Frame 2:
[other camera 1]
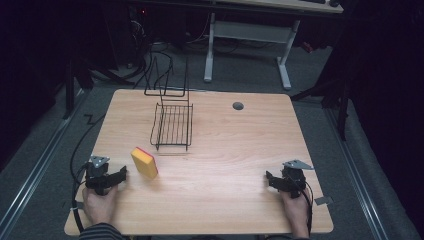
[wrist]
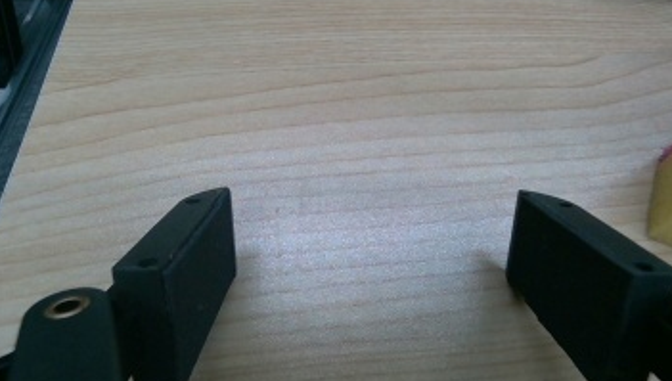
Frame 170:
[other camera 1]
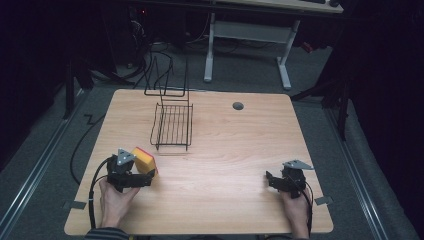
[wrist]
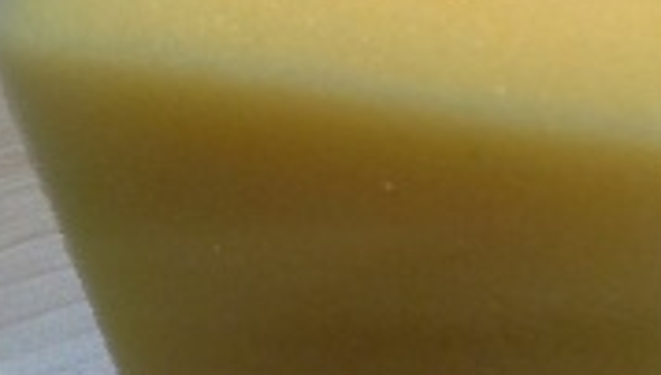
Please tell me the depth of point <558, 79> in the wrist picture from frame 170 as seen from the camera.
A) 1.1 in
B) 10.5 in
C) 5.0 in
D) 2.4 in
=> D
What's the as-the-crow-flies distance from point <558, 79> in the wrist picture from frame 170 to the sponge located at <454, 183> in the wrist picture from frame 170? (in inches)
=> 0.4 in
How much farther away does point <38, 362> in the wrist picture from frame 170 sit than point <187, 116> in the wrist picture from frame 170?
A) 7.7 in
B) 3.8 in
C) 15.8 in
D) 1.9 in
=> B
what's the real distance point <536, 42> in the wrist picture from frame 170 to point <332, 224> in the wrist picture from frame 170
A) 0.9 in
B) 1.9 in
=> A
